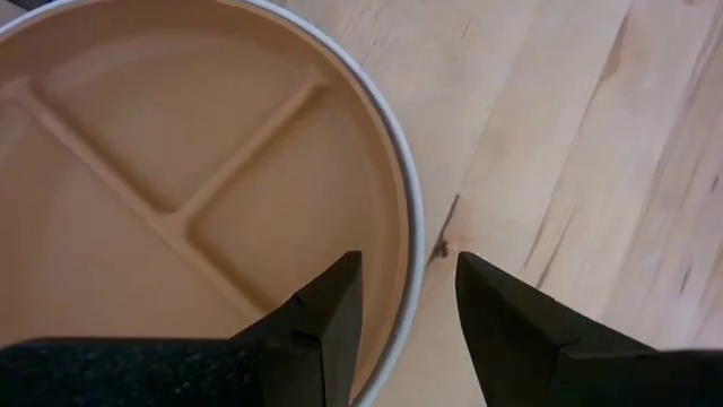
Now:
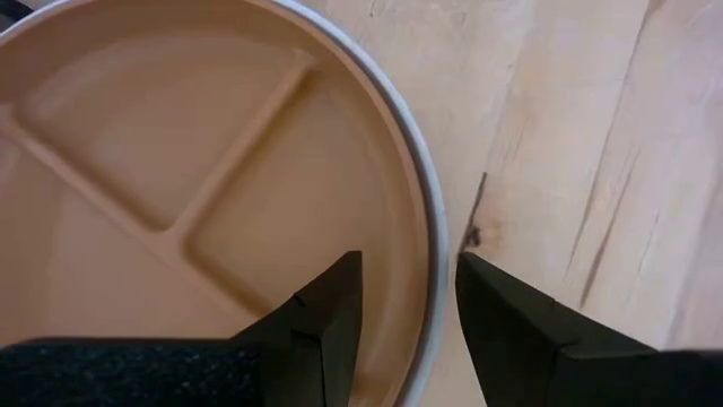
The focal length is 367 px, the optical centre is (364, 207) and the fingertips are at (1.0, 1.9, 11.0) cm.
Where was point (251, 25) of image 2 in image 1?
[267, 37]
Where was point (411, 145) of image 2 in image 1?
[402, 164]
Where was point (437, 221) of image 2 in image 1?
[417, 231]
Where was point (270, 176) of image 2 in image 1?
[272, 176]
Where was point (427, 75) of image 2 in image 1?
[418, 103]
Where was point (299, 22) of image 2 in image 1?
[312, 41]
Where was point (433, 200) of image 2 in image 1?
[415, 214]
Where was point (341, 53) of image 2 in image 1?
[349, 75]
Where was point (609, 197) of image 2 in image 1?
[556, 228]
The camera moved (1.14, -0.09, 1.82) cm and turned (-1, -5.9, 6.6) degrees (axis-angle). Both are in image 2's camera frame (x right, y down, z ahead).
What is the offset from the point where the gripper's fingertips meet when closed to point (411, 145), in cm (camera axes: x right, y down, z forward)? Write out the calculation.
Match in image 1: (402, 164)
Lens distortion: small
With the camera's turn undone = (402, 164) rotated by (1, 5.9, -6.6) degrees = (435, 150)
Shift in x = 435 - 411 = 24 px
Pixels from centre = 435 - 364 = 71 px
Depth = (focal length * move right - pixels from centre * move ahead) / shift = (367 * 1.14 - 71 * 1.82) / 24 = (418.38 - 129.22) / 24 = 289.16 / 24 = 12.0 cm
Right of the camera = (x - centre x) * depth / focal length = (411 - 364) * 12.0 / 367 = 1.5 cm
Down from the camera = (y - centre y) * depth / focal length = (145 - 207) * 12.0 / 367 = -2.0 cm
From the fingertips = (right, down, depth) - fingertips = (1.5, -2.0, 12.0) - (1.0, 1.9, 11.0) = (0.5, -3.9, 1.0) cm
Between the fingers? no
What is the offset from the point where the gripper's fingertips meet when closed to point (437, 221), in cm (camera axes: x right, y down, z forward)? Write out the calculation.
Match in image 1: (417, 231)
Lens distortion: small
With the camera's turn undone = (417, 231) rotated by (1, 5.9, -6.6) degrees = (458, 216)
Shift in x = 458 - 437 = 21 px
Pixels from centre = 458 - 364 = 94 px
Depth = (focal length * move right - pixels from centre * move ahead) / shift = (367 * 1.14 - 94 * 1.82) / 21 = (418.38 - 171.08) / 21 = 247.3 / 21 = 11.8 cm
Right of the camera = (x - centre x) * depth / focal length = (437 - 364) * 11.8 / 367 = 2.3 cm
Down from the camera = (y - centre y) * depth / focal length = (221 - 207) * 11.8 / 367 = 0.5 cm
From the fingertips = (right, down, depth) - fingertips = (2.3, 0.5, 11.8) - (1.0, 1.9, 11.0) = (1.3, -1.4, 0.8) cm
Between the fingers? maybe
